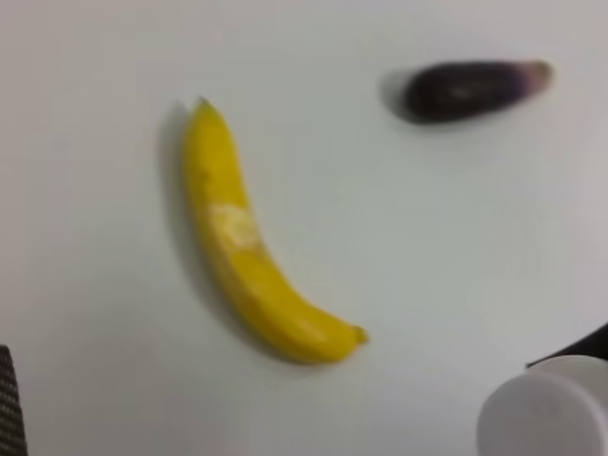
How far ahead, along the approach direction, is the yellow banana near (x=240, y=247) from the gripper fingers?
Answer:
339 millimetres
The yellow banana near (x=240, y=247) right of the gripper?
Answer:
no
